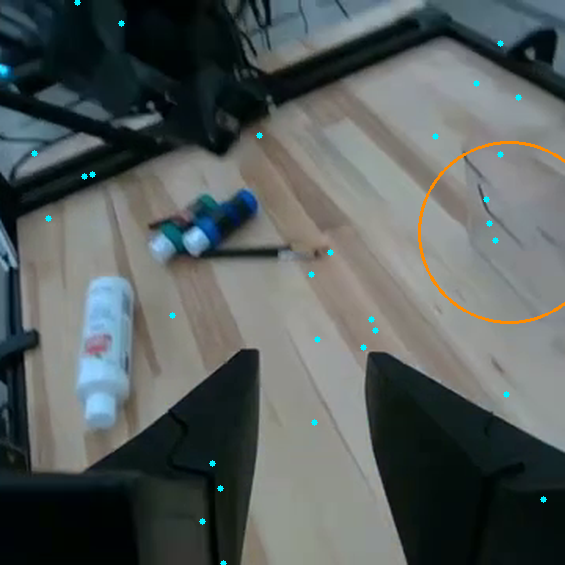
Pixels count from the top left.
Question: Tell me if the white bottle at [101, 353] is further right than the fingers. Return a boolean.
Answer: false

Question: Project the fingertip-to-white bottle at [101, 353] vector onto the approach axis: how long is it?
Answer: 33.3cm

